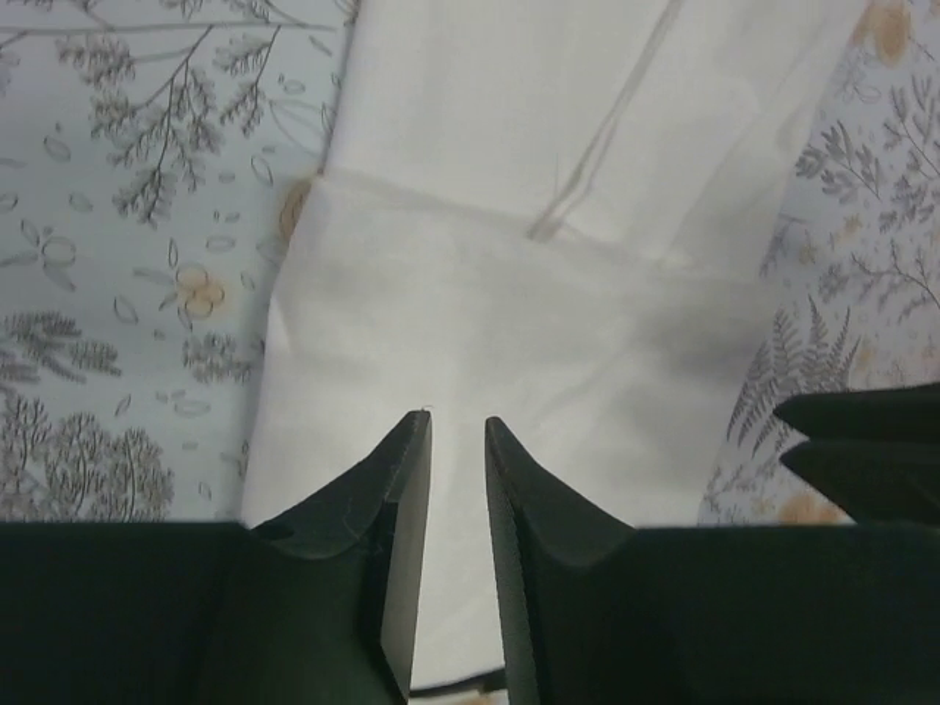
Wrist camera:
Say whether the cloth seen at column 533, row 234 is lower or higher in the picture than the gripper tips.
higher
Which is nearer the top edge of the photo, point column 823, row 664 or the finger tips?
the finger tips
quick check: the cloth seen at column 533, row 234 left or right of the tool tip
right
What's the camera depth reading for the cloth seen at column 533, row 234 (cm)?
24.0
